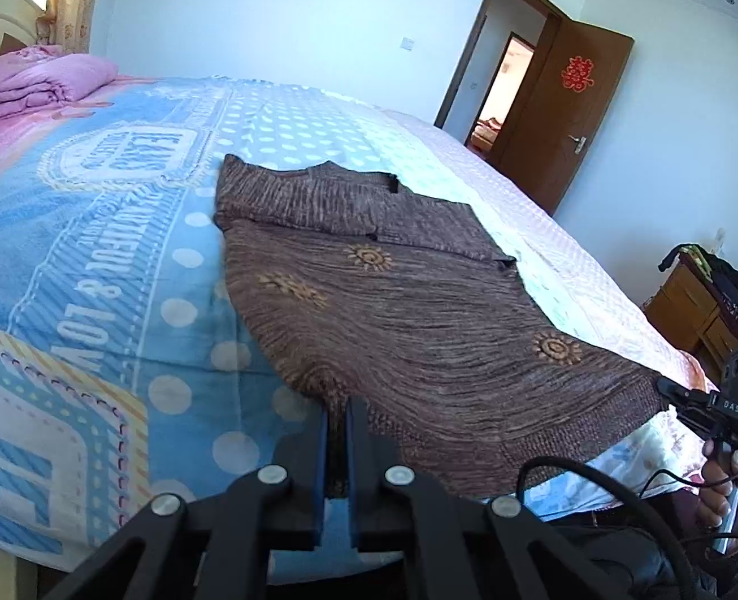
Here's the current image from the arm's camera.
(1) Find the depth of point <196, 480>. In inches, please. Leave out the unit.
Solution: 6.5
(2) Depth estimate for point <602, 466>, please. In inches, please. Leave out the unit.
Solution: 11.4
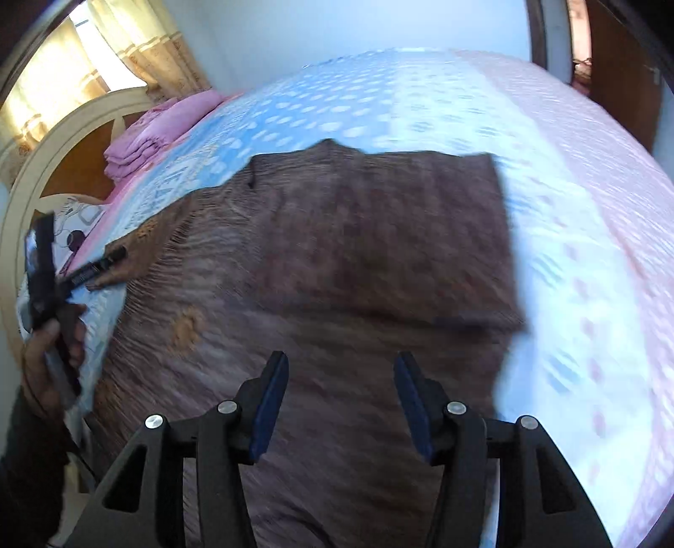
(3) Find the depth of point <155, 353>. In inches, please. Leave out the unit.
Solution: 8.4
(4) Depth estimate for point <420, 124>, please. In inches, please. Leave out the unit.
Solution: 11.7
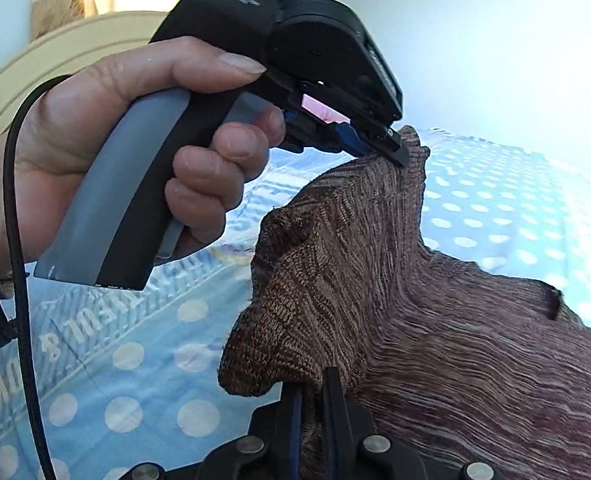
(5) Find the depth of point <221, 327>. In inches, please. Leave out the unit.
Solution: 9.7
(6) Depth estimate for point <92, 334>, please. In inches, please. Leave out the unit.
Solution: 9.4
